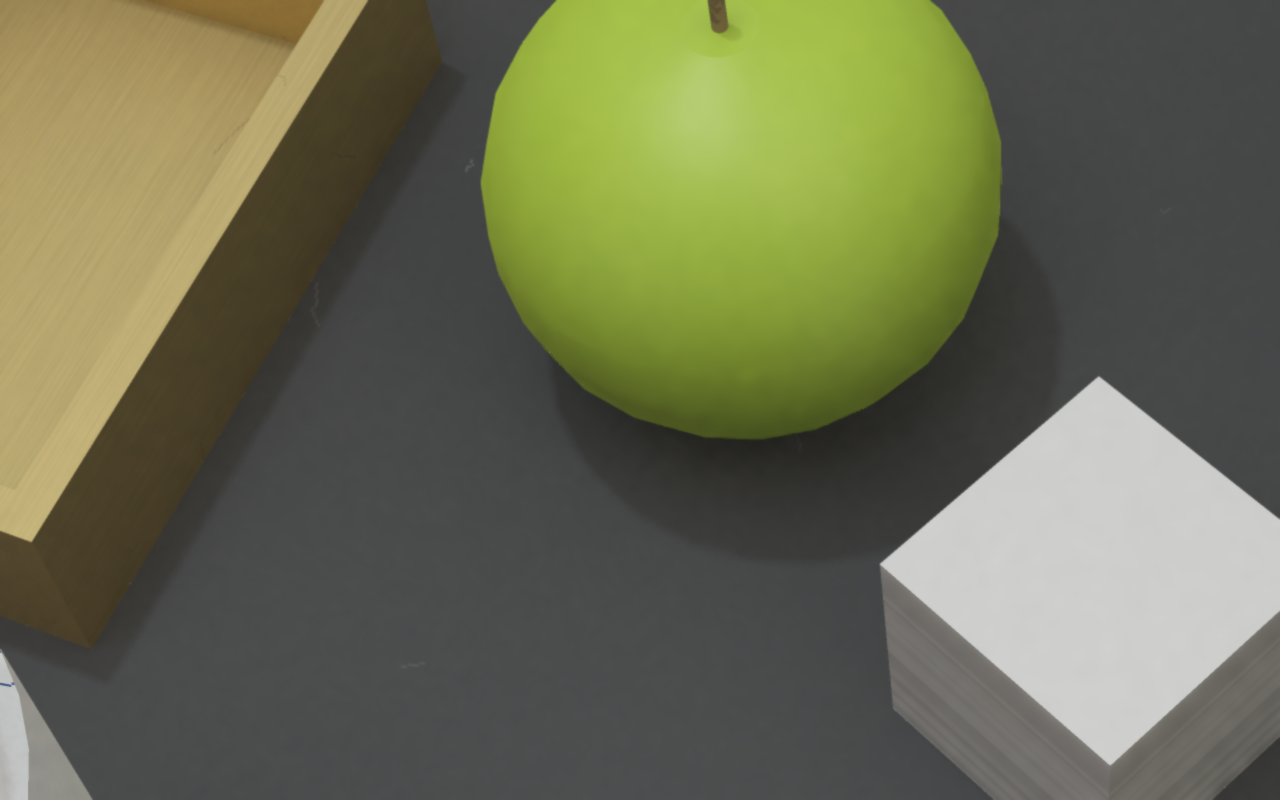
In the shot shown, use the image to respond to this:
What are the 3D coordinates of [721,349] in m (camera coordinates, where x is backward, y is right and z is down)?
(-0.428, 0.012, -0.007)

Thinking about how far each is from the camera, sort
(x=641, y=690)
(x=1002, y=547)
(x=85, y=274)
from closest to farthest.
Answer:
(x=1002, y=547), (x=641, y=690), (x=85, y=274)

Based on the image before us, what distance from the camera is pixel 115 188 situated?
1.687 ft

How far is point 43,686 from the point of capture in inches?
18.30

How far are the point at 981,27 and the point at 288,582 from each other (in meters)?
0.155

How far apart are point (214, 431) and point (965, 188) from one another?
133 millimetres

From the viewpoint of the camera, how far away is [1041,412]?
47.2 centimetres

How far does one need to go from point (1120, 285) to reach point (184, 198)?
16.0cm

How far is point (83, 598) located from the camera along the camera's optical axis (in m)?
0.460

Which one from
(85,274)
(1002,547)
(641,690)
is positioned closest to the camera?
(1002,547)

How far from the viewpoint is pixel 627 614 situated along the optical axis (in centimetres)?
46.0

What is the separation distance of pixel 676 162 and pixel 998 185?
0.183 ft

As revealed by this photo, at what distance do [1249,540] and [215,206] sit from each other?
17.1 cm

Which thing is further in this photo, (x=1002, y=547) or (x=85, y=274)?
(x=85, y=274)

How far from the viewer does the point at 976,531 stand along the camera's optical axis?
411mm

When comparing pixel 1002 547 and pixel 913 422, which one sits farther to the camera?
pixel 913 422

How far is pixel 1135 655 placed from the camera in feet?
1.306

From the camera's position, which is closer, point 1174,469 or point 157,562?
point 1174,469

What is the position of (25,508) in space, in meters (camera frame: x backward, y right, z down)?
(-0.443, -0.092, 0.016)

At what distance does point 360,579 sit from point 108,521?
40 mm

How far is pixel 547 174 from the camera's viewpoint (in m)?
0.431

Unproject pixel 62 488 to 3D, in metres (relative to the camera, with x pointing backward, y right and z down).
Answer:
(-0.444, -0.086, 0.013)

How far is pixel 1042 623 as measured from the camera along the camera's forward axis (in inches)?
15.83
